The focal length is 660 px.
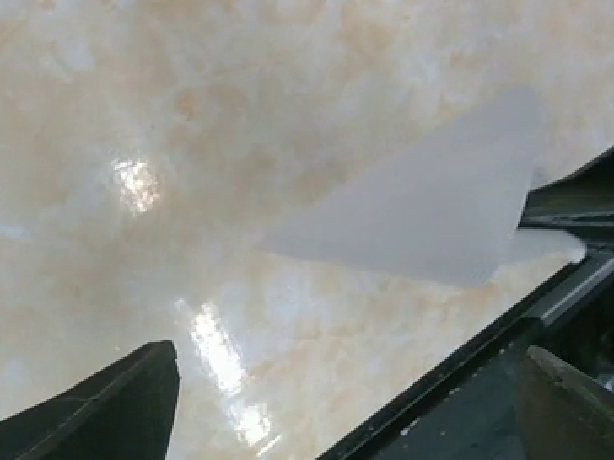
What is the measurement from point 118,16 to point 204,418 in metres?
0.204

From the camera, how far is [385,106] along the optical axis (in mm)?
415

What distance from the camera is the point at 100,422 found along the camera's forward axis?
105 millimetres

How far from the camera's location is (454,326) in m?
0.436

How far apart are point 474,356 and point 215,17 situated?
27.2cm

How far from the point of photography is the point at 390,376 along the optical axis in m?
0.404

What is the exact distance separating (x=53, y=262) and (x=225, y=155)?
0.338 feet

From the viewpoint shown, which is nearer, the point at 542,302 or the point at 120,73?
the point at 120,73

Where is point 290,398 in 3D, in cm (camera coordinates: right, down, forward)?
(-0.9, 9.5, 36.5)

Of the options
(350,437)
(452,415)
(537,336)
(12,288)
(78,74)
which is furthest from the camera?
(537,336)

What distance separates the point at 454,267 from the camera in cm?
19.9

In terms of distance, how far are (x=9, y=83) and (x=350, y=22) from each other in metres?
0.198

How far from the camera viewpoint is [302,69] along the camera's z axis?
38.3 cm

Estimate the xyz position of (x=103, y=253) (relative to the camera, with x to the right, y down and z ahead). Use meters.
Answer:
(-0.096, 0.012, 0.316)

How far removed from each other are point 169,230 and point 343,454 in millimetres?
167

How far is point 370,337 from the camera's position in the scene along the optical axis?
398 millimetres

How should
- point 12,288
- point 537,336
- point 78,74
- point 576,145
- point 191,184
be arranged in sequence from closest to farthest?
point 12,288, point 78,74, point 191,184, point 537,336, point 576,145

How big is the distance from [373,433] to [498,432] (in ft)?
0.358

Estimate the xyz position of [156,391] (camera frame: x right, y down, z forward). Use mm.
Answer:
(-31, 33, 135)

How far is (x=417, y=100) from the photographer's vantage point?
0.430 metres

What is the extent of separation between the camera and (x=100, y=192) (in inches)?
12.48

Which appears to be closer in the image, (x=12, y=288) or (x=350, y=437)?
(x=12, y=288)

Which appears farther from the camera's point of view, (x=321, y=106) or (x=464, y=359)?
(x=464, y=359)
